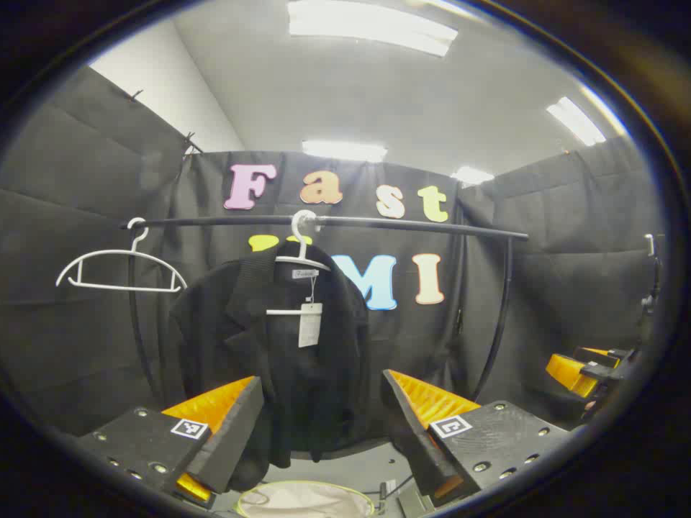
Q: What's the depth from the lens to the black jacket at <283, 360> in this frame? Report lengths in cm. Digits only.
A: 35.3
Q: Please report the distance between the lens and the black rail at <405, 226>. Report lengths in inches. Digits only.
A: 15.5
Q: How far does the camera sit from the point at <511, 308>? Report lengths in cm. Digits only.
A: 91.7
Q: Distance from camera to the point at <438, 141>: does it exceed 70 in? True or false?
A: True.
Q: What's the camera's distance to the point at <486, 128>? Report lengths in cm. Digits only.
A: 187.1
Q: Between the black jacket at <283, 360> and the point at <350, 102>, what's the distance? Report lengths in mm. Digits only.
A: 2549
